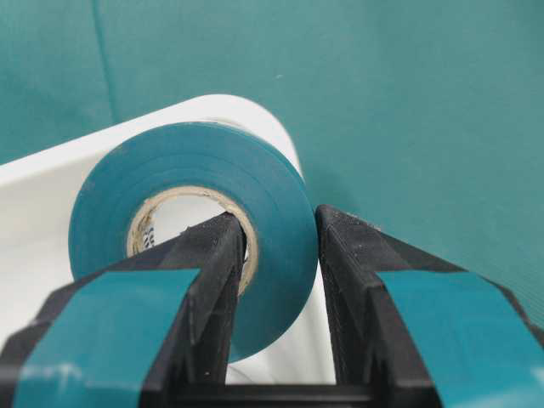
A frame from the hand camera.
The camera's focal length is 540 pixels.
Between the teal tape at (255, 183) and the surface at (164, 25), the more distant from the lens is the surface at (164, 25).
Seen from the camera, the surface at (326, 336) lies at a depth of 0.179 m.
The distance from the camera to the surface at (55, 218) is 0.250 m.
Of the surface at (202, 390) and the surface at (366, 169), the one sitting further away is the surface at (366, 169).
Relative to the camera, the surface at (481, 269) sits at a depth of 0.209 m.
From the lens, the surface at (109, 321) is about 0.082 m away.
